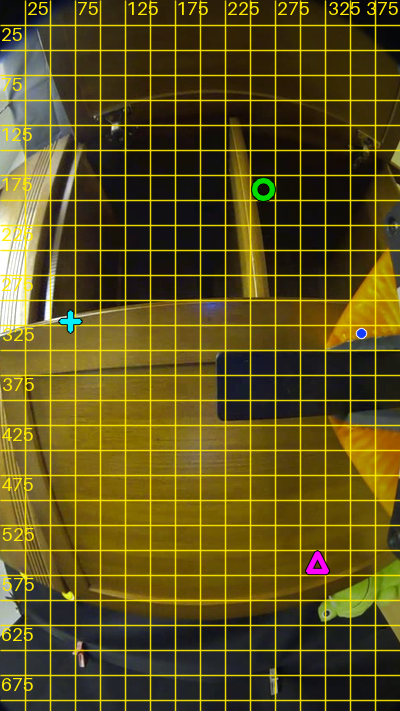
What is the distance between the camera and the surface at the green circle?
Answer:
approximately 15.6 in
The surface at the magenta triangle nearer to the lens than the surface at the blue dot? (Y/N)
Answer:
N
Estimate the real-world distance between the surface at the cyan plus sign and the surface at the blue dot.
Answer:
approximately 7.7 in
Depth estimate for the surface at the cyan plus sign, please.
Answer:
approximately 6.8 in
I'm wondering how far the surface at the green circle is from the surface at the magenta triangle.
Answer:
approximately 20.6 in
